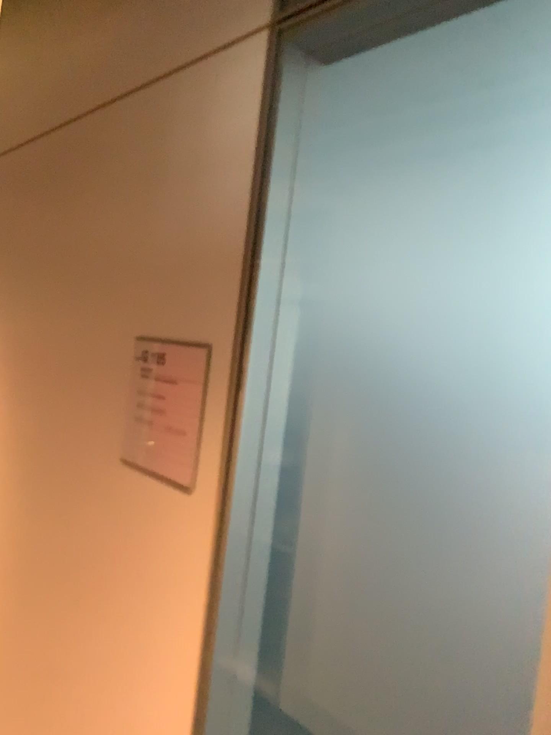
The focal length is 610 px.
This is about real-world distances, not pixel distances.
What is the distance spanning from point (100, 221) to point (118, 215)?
2.7 inches

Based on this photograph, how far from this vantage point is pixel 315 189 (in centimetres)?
87

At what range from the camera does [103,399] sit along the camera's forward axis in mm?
1102

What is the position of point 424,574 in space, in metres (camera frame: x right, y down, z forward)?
(0.17, 0.25, 0.70)

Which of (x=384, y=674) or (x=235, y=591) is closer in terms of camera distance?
(x=384, y=674)

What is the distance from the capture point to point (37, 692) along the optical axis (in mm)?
1216

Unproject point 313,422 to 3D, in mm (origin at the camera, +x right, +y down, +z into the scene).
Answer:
(54, 88, 854)

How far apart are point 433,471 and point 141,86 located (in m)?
0.85

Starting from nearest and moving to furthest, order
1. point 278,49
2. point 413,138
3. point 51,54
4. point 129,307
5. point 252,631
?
point 413,138
point 278,49
point 252,631
point 129,307
point 51,54

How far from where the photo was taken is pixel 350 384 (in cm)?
81

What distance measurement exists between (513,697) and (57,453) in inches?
36.9

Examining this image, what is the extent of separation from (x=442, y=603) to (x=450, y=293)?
1.15 ft

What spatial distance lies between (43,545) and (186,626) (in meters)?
0.53

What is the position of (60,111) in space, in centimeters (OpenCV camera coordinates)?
(-48, -56, 136)

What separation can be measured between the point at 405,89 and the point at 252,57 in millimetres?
223

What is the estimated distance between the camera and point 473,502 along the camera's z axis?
0.66 meters

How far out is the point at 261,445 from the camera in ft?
2.78

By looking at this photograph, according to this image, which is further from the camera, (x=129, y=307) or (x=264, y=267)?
(x=129, y=307)

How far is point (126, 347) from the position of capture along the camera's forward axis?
105cm

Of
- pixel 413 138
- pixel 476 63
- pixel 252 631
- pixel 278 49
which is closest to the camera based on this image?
pixel 476 63

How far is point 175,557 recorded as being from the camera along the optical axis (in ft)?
2.93

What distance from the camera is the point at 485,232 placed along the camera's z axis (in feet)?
2.22

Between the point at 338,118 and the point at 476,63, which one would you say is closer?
the point at 476,63
